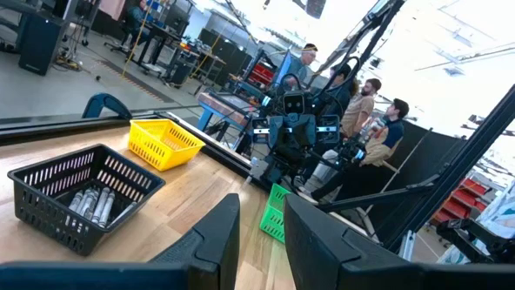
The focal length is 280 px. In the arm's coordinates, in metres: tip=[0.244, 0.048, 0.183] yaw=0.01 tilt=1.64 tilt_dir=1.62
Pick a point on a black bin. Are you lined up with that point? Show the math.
Black bin: at (94, 168)
Where the gripper would land if lowered vertically: below the picture
Offset right in the picture ≈ -0.156 m
Offset up in the picture ≈ 0.282 m
Picture right, in the arm's axes = (cos(yaw), sin(yaw)) = (cos(0.01), sin(0.01)) = (1.000, 0.010)
Picture up, in the arm's axes = (-sin(yaw), cos(yaw)) = (-0.010, 1.000)
Move = offset right × picture right + offset up × picture up = -0.156 × (1.000, 0.010) + 0.282 × (-0.010, 1.000) = (-0.159, 0.280) m
Goal = tip + move = (0.244, 0.048) + (-0.159, 0.280) = (0.085, 0.328) m
Length of the move = √((-0.159)² + 0.280²) = 0.322 m
Lined up (within 0.02 m)? 0.322 ≥ 0.02, so no
